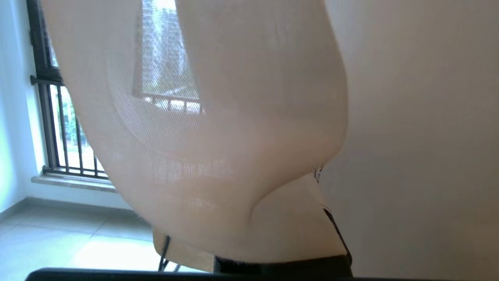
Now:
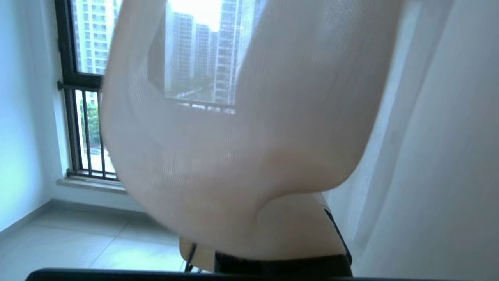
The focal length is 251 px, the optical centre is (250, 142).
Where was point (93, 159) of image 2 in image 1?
[70, 156]
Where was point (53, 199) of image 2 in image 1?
[28, 197]
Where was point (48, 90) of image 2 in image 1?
[20, 85]
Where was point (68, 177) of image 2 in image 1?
[43, 174]
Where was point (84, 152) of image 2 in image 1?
[61, 149]
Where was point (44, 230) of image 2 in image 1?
[18, 229]
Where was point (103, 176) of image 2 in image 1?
[81, 173]
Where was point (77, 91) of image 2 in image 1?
[52, 86]
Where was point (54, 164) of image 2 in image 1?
[29, 162]
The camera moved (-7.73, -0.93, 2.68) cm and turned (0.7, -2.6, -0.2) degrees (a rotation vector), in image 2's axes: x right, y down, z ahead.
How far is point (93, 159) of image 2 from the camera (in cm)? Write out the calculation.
Match in image 1: (70, 156)
Lens distortion: small
Without the rotation = (70, 156) rotated by (-0.7, 2.6, 0.2) degrees = (87, 158)
Disparity in x = 87 - 93 = -6 px, too small to triangulate
Estimated depth ≈ 216.5 cm
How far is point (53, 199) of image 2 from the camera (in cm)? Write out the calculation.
Match in image 1: (28, 197)
Lens distortion: small
Without the rotation = (28, 197) rotated by (-0.7, 2.6, 0.2) degrees = (47, 197)
Disparity in x = 47 - 53 = -6 px, too small to triangulate
Estimated depth ≈ 216.2 cm
